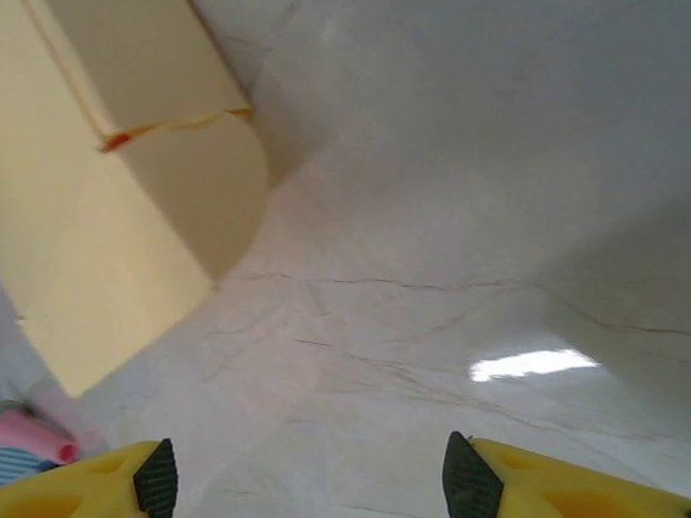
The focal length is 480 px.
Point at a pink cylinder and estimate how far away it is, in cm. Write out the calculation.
Pixel: (11, 428)
Edge pixels: (29, 452), (38, 422)
Span in pixels = sqrt((38 - 29)**2 + (452 - 422)**2) = 31 px
Physical span ~ 2.9 cm
Depth = focal length * physical span / span in pixels = 480 * 2.9 / 31 = 44.9 cm
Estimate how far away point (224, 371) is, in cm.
20.4
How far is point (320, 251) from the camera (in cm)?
13.9
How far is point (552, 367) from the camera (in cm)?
10.5
